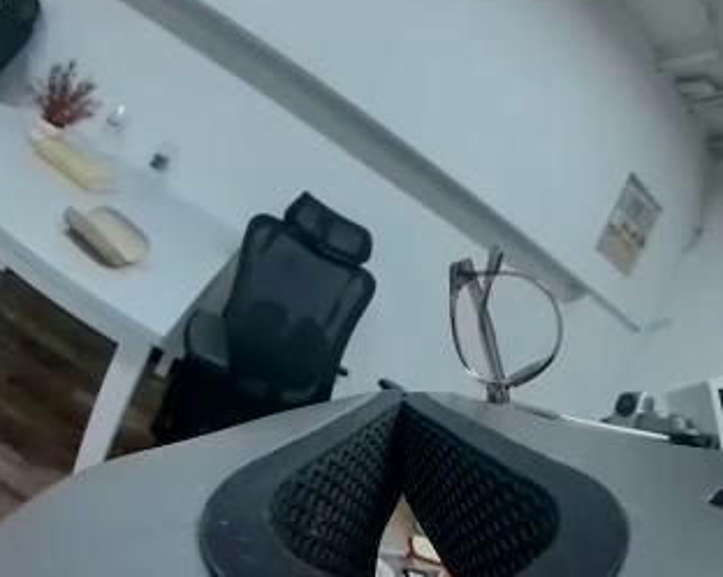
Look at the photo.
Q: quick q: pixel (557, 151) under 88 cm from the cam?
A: no
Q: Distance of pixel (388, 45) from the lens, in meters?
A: The distance from the camera to pixel (388, 45) is 1.218 m.
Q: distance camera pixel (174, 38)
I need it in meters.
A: The depth of pixel (174, 38) is 1.166 m.
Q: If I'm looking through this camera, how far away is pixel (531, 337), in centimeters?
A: Pixel (531, 337) sits 189.4 cm from the camera.
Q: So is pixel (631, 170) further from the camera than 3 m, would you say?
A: no
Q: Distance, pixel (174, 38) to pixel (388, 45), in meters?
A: The direct distance between pixel (174, 38) and pixel (388, 45) works out to 0.922 m.
